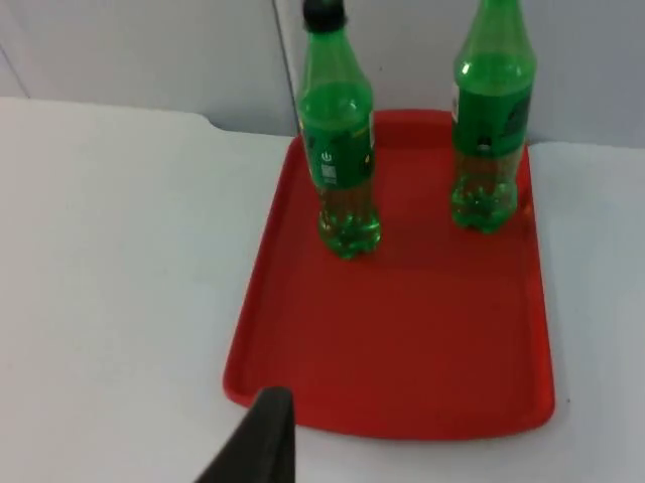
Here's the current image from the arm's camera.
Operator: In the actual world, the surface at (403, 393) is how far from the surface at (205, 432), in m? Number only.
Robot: 0.16
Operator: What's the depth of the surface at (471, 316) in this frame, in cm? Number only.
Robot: 52
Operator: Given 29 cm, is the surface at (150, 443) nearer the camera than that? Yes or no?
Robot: No.
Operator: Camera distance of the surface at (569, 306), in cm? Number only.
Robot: 52
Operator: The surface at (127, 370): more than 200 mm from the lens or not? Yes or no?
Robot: Yes.
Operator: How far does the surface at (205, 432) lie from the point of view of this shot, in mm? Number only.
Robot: 481
